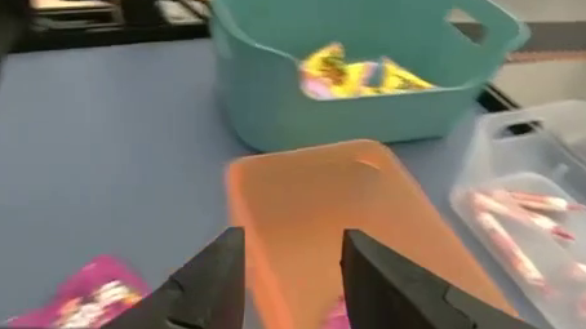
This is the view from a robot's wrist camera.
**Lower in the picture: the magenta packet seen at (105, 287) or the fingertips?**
the magenta packet seen at (105, 287)

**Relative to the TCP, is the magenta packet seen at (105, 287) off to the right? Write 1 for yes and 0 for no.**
0

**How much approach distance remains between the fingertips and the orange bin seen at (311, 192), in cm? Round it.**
21

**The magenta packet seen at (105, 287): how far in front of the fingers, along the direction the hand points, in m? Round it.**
0.14

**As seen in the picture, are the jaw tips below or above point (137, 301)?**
above

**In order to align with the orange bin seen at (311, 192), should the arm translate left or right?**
right

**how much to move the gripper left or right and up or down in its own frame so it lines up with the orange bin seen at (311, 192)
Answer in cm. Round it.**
right: 3; down: 8

